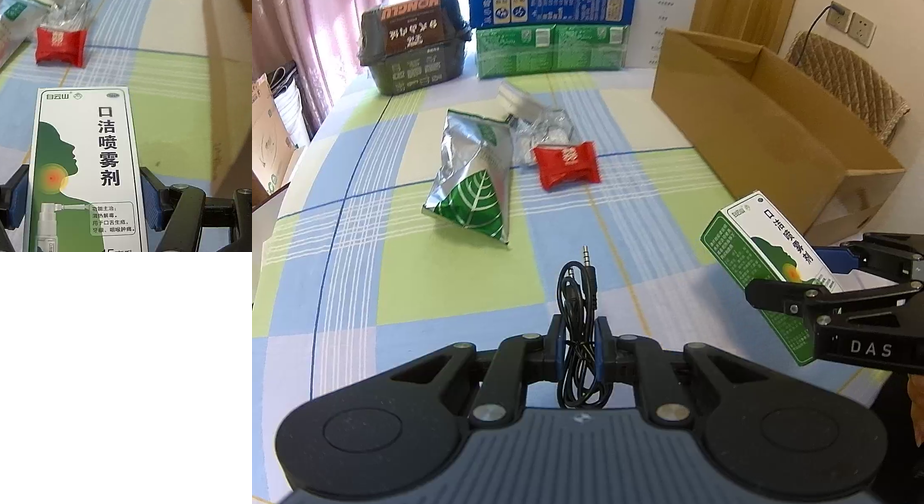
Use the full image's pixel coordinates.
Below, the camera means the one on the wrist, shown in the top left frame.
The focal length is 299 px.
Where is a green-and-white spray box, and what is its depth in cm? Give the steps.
Position in the image: (85, 164)
Opposite edges: (30, 169), (139, 173)
Apparent size = √((139 - 30)² + (173 - 169)²) = 109 px
True size ≈ 4.8 cm
Distance from the camera = focal length × true size / apparent size = 299 × 4.8 / 109 = 13.2 cm
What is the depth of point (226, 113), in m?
0.206
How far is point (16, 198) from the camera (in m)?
0.105
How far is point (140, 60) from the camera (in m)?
0.349
